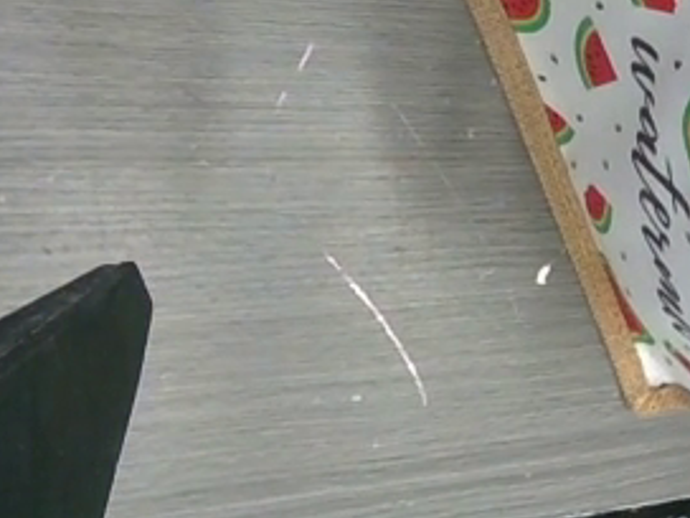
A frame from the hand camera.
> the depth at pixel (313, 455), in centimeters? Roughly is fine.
40
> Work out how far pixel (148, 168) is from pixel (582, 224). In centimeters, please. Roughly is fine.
18
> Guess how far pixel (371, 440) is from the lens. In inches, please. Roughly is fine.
16
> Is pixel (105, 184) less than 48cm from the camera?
yes
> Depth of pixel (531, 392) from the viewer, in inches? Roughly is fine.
17
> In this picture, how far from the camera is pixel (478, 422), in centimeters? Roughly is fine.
42
